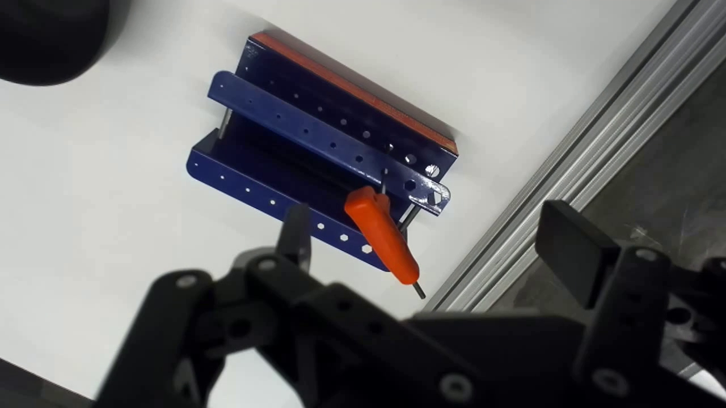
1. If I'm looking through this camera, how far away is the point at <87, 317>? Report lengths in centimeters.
Estimated at 55.8 cm.
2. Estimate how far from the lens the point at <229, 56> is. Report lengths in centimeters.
The camera is 38.6 cm from the point at <229, 56>.
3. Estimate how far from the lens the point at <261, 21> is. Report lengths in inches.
Its depth is about 14.6 in.
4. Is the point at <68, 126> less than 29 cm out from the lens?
no
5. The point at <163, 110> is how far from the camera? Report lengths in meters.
The camera is 0.415 m from the point at <163, 110>.
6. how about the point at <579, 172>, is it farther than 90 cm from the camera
no
